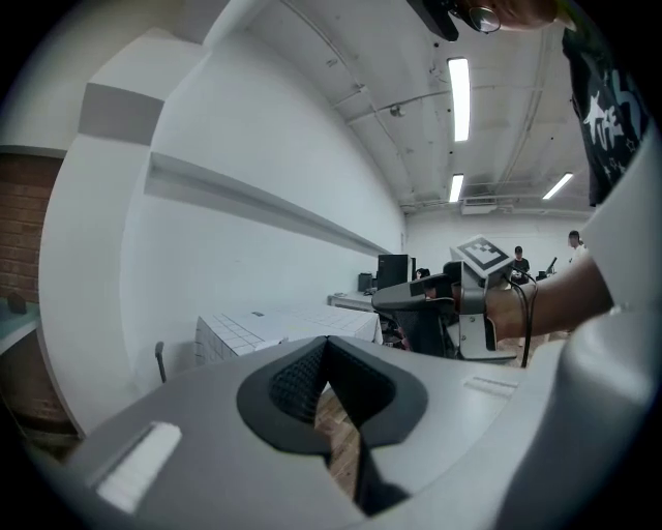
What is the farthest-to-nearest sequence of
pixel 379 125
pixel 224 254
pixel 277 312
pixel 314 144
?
pixel 379 125 > pixel 314 144 > pixel 277 312 > pixel 224 254

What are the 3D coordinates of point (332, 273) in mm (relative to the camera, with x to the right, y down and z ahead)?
(26, 98, 1428)

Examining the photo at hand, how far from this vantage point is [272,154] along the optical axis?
30.90 inches

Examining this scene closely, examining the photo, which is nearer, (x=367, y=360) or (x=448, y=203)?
(x=367, y=360)

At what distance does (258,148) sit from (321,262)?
927 mm

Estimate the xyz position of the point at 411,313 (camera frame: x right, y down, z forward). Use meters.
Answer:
(0.101, 0.062, 0.175)

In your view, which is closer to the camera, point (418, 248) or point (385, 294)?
point (385, 294)

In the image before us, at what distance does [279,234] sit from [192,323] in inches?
27.31

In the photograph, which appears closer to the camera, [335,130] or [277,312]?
[277,312]

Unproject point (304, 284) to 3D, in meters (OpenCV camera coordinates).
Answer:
(-0.187, 0.156, 1.143)

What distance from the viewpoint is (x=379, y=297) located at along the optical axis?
0.206m

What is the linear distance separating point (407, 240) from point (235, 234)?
4021 mm

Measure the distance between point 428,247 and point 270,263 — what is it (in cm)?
392.6

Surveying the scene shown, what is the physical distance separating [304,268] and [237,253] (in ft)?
1.655

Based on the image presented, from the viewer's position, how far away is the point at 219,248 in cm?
67.4

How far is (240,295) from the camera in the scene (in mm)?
756

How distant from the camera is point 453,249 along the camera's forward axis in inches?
6.83

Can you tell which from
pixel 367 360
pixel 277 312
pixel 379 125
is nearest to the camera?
pixel 367 360

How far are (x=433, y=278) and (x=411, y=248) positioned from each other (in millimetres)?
4128

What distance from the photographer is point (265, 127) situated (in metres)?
0.722

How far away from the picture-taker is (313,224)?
4.017 feet

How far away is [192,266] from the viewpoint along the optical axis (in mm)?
571

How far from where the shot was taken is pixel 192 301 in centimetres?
56.2
